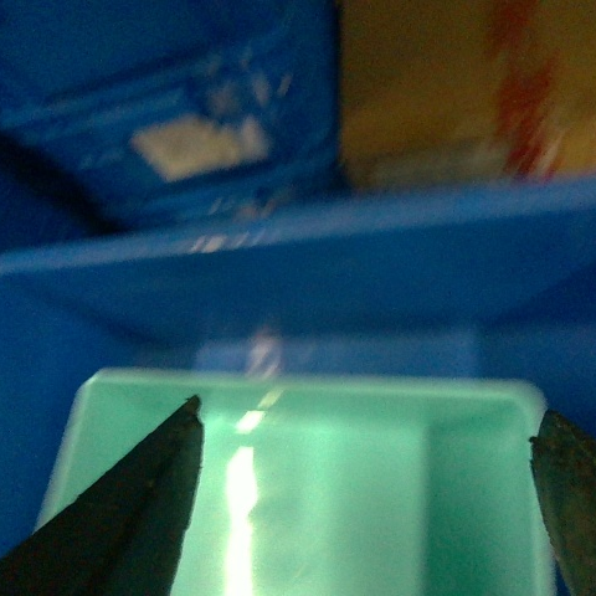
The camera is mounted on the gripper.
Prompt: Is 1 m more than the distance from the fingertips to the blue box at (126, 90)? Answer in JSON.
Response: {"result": true}

